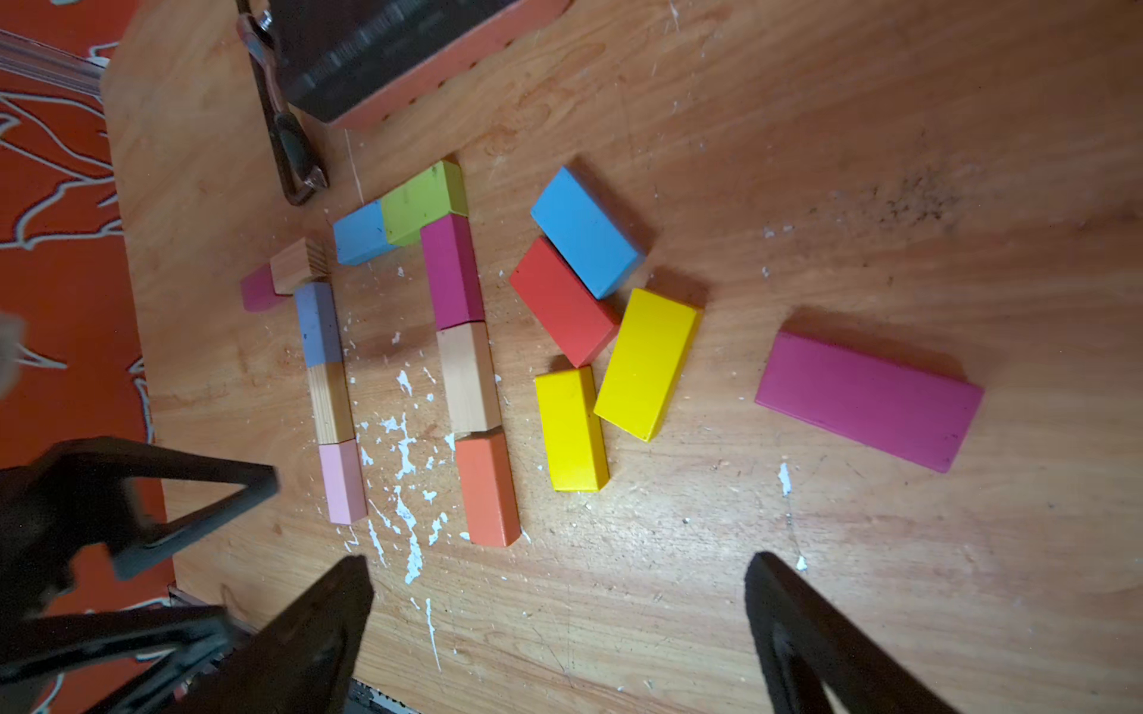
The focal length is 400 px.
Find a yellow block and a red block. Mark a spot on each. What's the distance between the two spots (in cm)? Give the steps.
Yellow block: at (661, 323), depth: about 17.6 cm
Red block: at (581, 323), depth: about 19.8 cm
Gap across the image: about 3.4 cm
Depth gap = 19.8 - 17.6 = 2.2 cm
Straight-line distance = sqrt(gap across the image^2 + depth gap^2) = sqrt(3.4^2 + 2.2^2) = 4.0 cm
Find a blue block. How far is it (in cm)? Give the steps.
Pixel: (577, 226)
Opposite edges: (544, 192), (624, 281)
Size in pixels = sqrt((624 - 544)^2 + (281 - 192)^2) = 120 px
Actual size: about 6.1 cm
Distance from the camera = focal length * actual size / size in pixels = 400 * 6.1 / 120 = 20.3 cm
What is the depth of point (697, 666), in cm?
19.5
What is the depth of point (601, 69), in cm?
19.9
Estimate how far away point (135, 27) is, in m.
0.51
